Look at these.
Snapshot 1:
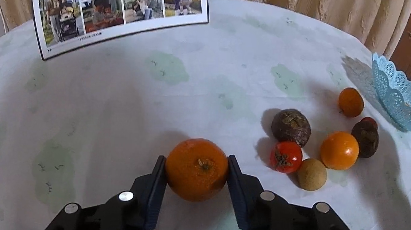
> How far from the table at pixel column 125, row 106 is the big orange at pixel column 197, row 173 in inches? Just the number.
4.3
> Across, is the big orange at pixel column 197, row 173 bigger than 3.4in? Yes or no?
no
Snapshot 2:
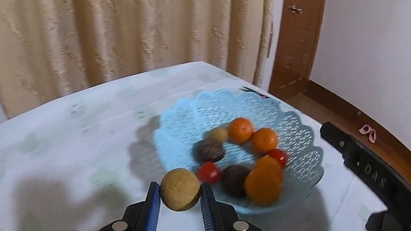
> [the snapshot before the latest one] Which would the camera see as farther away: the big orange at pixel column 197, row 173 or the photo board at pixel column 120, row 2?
photo board
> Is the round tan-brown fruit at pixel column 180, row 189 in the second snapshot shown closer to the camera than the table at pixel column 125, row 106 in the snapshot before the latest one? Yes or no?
yes
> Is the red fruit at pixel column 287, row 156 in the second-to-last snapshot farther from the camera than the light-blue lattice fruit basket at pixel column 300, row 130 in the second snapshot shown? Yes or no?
no
